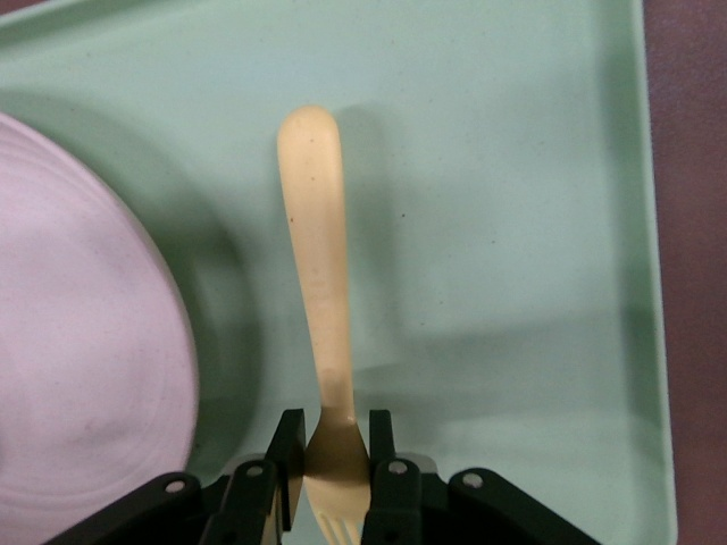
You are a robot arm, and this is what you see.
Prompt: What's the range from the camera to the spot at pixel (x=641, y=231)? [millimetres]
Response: 149 millimetres

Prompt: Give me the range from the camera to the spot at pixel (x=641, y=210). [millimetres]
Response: 147 millimetres

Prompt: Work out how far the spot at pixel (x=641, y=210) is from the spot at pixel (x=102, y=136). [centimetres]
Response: 19.8 centimetres

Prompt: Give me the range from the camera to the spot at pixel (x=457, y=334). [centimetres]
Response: 16.8 centimetres

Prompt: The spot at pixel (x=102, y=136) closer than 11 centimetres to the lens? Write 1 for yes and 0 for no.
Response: 0

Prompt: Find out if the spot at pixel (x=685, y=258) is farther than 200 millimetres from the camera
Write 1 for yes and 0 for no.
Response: 0

